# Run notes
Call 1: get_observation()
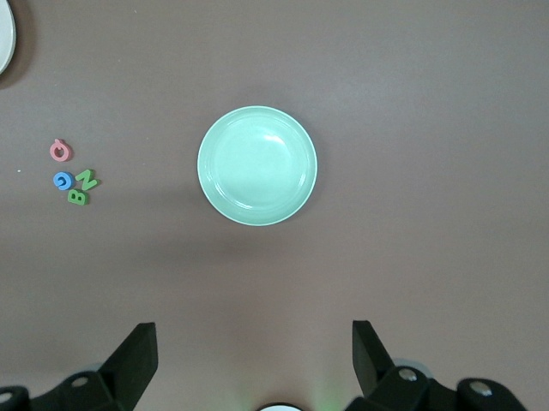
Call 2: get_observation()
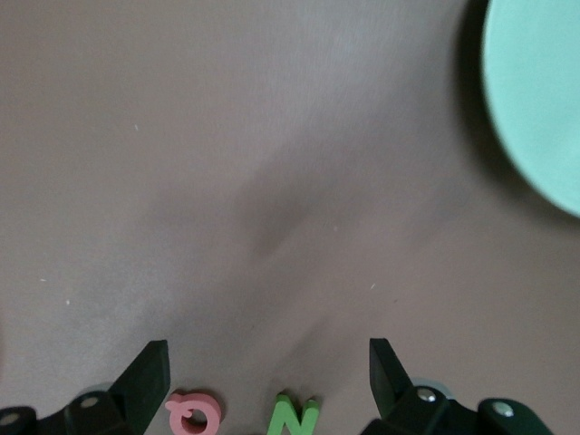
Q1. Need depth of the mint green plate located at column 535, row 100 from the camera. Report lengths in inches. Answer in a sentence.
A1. Measured from the camera, the mint green plate located at column 535, row 100 is 8.1 in away.

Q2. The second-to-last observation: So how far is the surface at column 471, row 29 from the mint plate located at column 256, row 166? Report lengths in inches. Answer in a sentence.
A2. The real-world distance between the surface at column 471, row 29 and the mint plate located at column 256, row 166 is approximately 15.8 in.

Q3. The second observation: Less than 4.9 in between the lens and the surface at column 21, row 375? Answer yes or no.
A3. no

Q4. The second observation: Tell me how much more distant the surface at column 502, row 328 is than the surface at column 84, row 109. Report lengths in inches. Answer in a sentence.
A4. The distance from the camera to the surface at column 502, row 328 exceeds that to the surface at column 84, row 109 by 1.3 in.

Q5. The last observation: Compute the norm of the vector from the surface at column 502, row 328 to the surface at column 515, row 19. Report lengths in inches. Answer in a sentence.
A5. As the crow flies, the surface at column 502, row 328 to the surface at column 515, row 19 is 7.6 in.

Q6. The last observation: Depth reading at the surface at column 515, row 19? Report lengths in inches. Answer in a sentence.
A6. The surface at column 515, row 19 lies at roughly 7.8 in from the camera.

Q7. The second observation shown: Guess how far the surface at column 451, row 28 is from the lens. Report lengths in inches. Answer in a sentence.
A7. Relative to the camera, the surface at column 451, row 28 sits at a depth of 7.9 in.

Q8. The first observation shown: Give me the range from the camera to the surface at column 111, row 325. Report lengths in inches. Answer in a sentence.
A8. Along the camera's viewing axis, the surface at column 111, row 325 is 25.6 in out.

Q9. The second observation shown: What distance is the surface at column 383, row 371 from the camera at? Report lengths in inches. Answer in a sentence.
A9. The distance from the camera to the surface at column 383, row 371 is 4.8 in.

